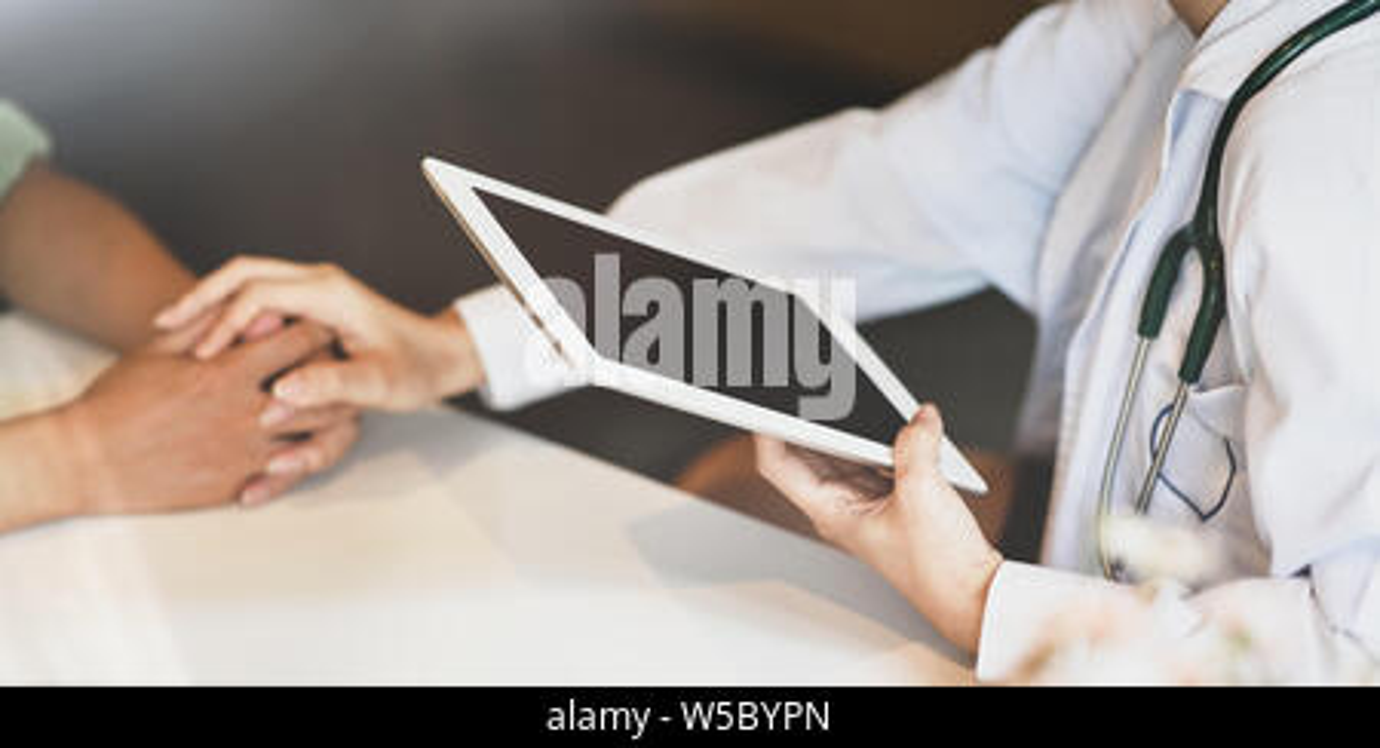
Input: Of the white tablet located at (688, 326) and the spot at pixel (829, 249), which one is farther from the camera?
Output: The spot at pixel (829, 249), it's more distant.
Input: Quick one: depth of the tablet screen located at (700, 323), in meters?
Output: Approximately 0.987 meters.
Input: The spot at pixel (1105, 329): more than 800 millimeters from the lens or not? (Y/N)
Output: Y.
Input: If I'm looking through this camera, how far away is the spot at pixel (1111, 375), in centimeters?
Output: Depth: 108.6 centimeters.
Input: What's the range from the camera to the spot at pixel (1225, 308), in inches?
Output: I'd estimate 39.5 inches.
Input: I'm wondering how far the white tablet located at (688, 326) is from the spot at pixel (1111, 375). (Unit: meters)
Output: My estimate is 0.233 meters.
